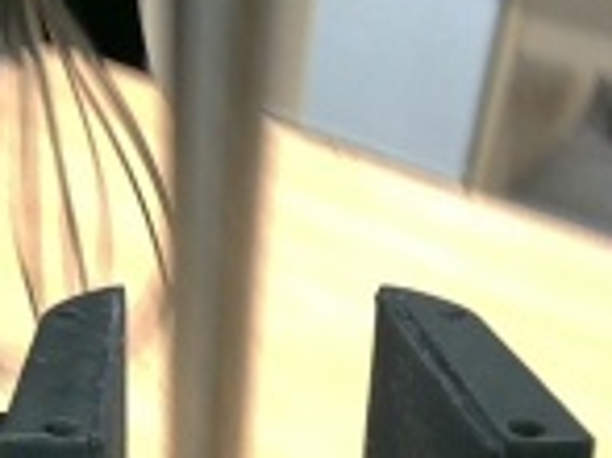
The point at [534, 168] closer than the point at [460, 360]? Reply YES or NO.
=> NO
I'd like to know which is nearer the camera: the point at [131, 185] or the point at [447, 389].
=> the point at [447, 389]
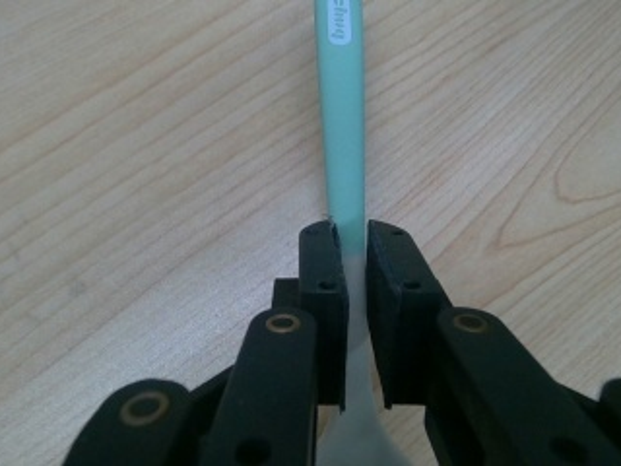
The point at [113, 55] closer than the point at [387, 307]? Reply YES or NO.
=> NO
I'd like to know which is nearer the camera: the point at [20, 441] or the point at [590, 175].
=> the point at [20, 441]
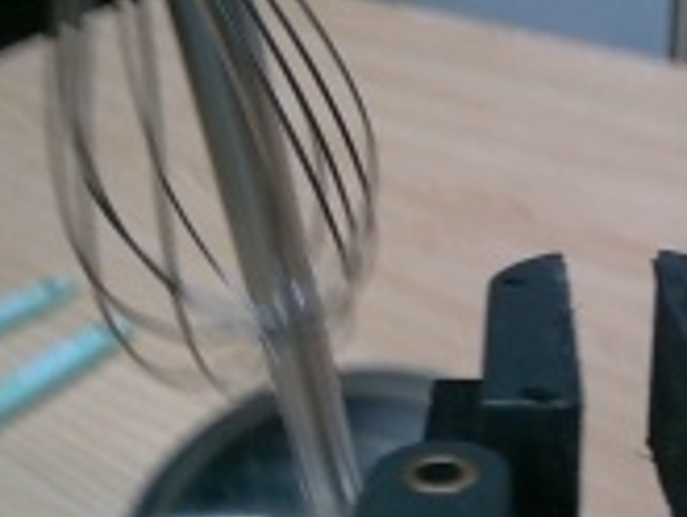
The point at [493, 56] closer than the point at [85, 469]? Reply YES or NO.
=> NO
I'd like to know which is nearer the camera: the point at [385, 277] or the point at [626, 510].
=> the point at [626, 510]
